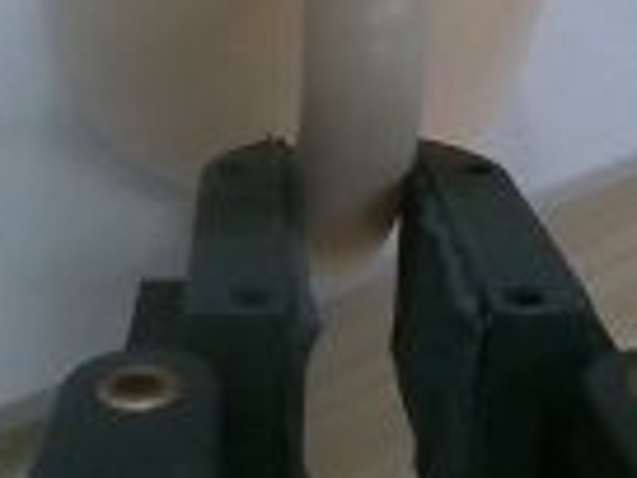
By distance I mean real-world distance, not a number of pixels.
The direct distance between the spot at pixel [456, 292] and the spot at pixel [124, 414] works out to 29 mm.
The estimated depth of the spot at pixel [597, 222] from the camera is 196 mm.
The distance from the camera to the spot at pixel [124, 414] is 70 mm.
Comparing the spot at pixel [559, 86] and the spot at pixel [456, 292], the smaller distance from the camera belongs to the spot at pixel [456, 292].
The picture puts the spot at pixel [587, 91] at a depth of 193 mm.
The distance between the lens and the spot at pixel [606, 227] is 196 mm.
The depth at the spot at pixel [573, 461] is 78 mm.
